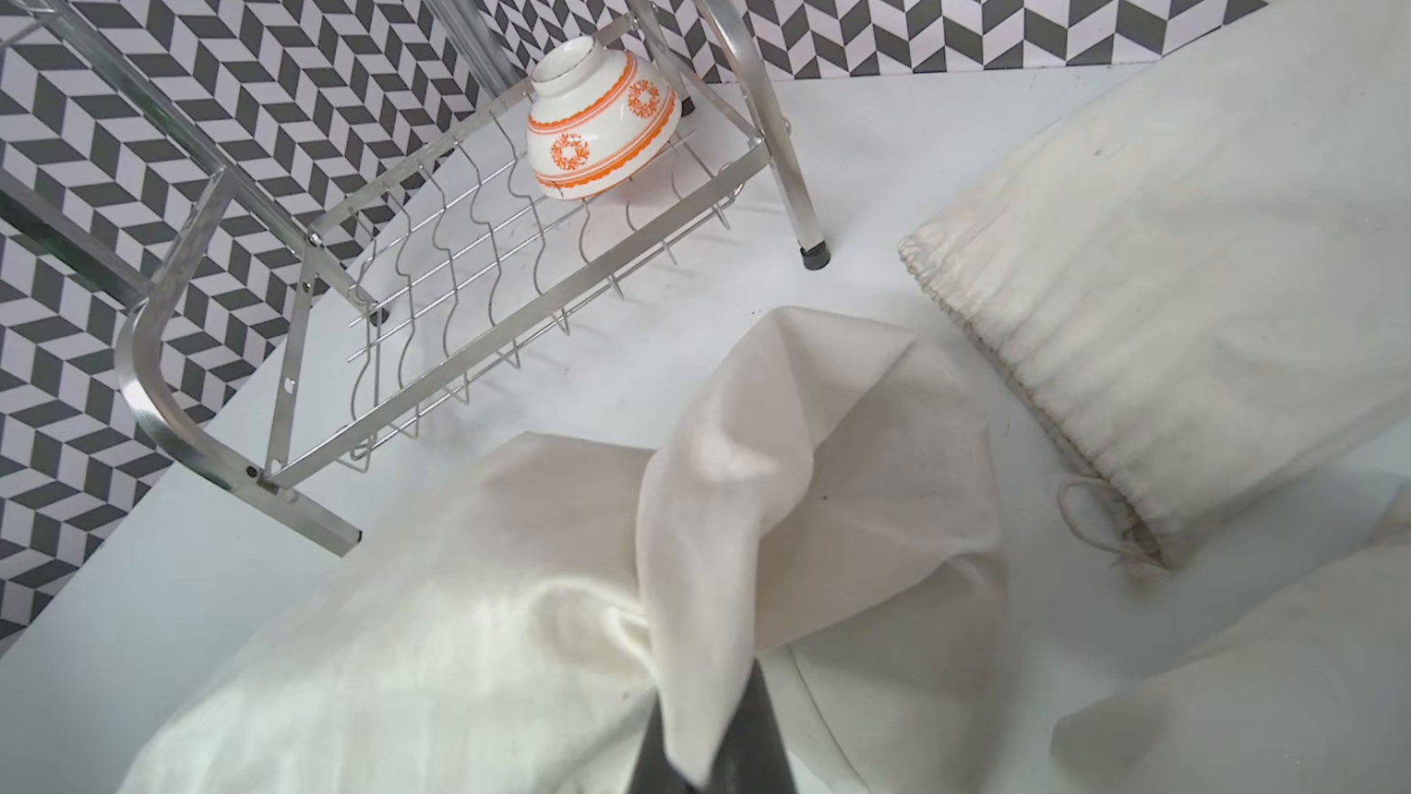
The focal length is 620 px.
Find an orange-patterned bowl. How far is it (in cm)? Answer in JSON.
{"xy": [600, 136], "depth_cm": 40.8}
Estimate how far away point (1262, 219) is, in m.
0.223
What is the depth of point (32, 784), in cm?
39.0
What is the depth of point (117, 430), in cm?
57.1
